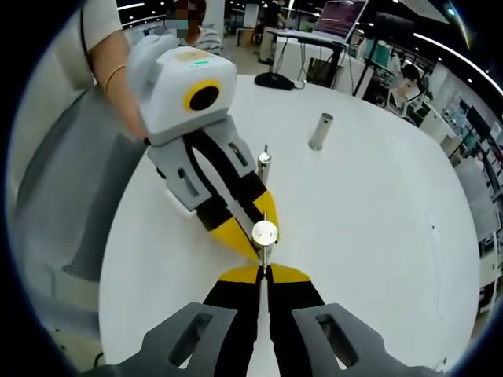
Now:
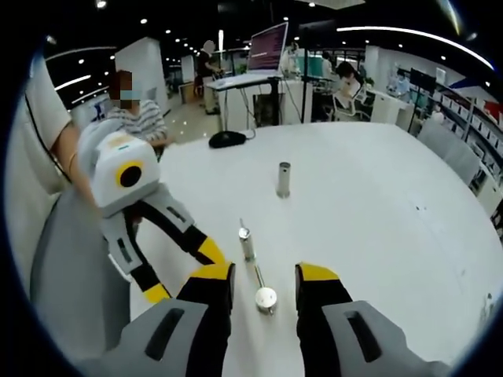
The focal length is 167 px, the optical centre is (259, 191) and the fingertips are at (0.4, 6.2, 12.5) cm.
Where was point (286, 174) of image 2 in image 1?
[325, 125]
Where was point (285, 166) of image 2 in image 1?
[328, 117]
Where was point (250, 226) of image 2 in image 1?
[273, 155]
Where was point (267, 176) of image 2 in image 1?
[304, 125]
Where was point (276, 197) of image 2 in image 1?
[306, 146]
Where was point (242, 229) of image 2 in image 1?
[264, 154]
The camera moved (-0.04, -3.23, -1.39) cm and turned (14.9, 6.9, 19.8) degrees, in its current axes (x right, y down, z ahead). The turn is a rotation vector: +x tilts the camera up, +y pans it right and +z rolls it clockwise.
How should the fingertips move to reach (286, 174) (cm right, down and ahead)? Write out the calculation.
In image 1: (325, 125)
Lens distortion: too large to triangulate
Estimated depth: about 27.0 cm
Right of the camera = (x - centre x) * depth / focal length = (286 - 259) * 27.0 / 167 = 4.4 cm
Down from the camera = (y - centre y) * depth / focal length = (174 - 191) * 27.0 / 167 = -2.7 cm
Offset = (right, down, depth) - fingertips = (4.4, -2.7, 27.0) - (0.4, 6.2, 12.5) = (4.0, -8.9, 14.5) cm
Between the fingers? no
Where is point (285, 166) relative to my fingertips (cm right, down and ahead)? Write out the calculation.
In image 1: (328, 117)
Lens distortion: too large to triangulate
Estimated depth: about 26.6 cm
Right of the camera: about 4.2 cm
Down from the camera: about -4.2 cm
Offset = (right, down, depth) - fingertips = (4.2, -4.2, 26.6) - (0.4, 6.2, 12.5) = (3.8, -10.4, 14.1) cm
Between the fingers? no
